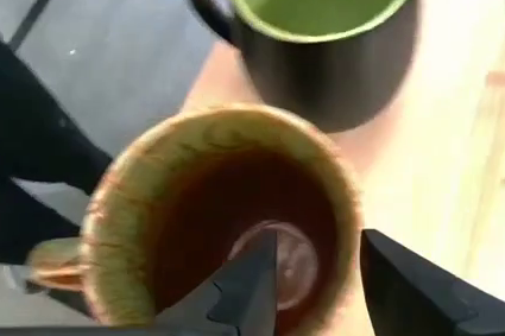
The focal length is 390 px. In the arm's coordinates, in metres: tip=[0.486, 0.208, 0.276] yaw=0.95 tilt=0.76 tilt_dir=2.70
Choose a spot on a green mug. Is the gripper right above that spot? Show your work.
Green mug: pixel (322, 13)
Going straight down, the gripper lands at: (345, 309)
Error right in the image: about 0.000 m
Error up in the image: about 0.146 m
Image right, in the arm's axes = (cos(yaw), sin(yaw)) = (cos(0.95), sin(0.95)) = (0.582, 0.813)
Image up, in the arm's axes = (-sin(yaw), cos(yaw)) = (-0.813, 0.582)
Move = error right * image right + error up * image up = 0.000 * (0.582, 0.813) + 0.146 * (-0.813, 0.582) = (-0.119, 0.085) m
Target = tip + move = (0.486, 0.208) + (-0.119, 0.085) = (0.367, 0.293) m
Length of the move = sqrt((-0.119)^2 + 0.085^2) = 0.146 m
Lined up (within 0.02 m)? 0.146 >= 0.02, so no
